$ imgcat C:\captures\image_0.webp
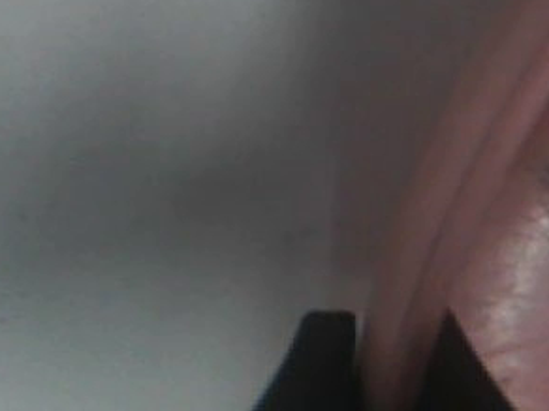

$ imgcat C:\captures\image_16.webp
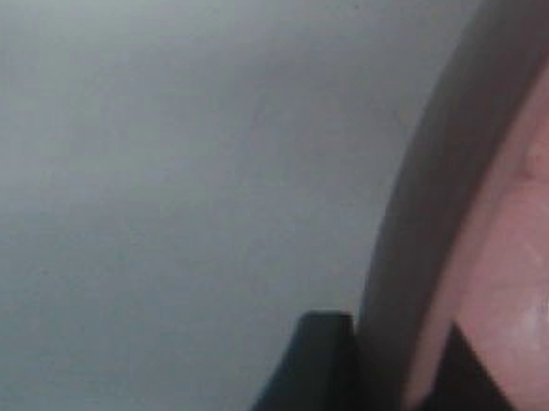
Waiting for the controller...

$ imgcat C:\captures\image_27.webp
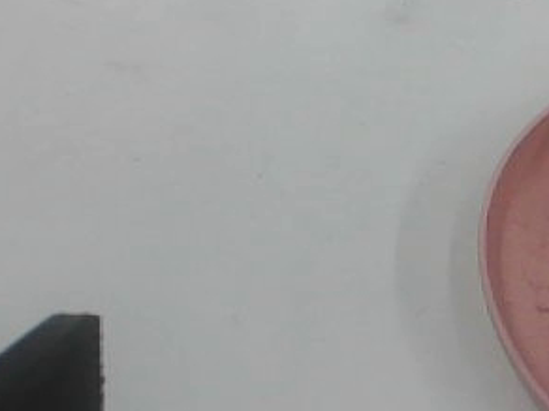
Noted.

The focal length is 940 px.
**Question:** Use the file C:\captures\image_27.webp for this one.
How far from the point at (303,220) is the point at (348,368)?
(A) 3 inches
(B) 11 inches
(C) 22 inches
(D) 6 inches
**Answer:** A

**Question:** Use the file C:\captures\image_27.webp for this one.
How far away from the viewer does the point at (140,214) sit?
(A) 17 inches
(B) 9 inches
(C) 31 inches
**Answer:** A

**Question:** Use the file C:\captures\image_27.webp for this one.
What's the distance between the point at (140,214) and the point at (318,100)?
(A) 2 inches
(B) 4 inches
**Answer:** B

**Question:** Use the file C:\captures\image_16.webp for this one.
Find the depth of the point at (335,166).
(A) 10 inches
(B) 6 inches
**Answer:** A

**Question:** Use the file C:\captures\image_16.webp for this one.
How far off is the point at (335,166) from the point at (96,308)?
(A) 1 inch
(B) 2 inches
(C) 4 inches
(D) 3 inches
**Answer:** D

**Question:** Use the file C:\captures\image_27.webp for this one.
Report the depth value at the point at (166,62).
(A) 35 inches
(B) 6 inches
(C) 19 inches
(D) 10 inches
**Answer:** C

